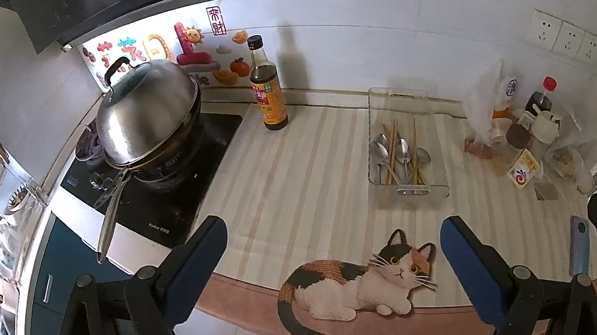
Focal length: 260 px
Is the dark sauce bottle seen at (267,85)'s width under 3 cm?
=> nope
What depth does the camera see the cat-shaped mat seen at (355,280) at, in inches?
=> Approximately 15.9 in.
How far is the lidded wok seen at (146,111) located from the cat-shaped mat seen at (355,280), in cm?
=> About 50.1 cm apart.
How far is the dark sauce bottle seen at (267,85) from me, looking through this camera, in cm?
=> I'd say 53.0 cm.
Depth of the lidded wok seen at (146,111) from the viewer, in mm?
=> Roughly 411 mm from the viewpoint.
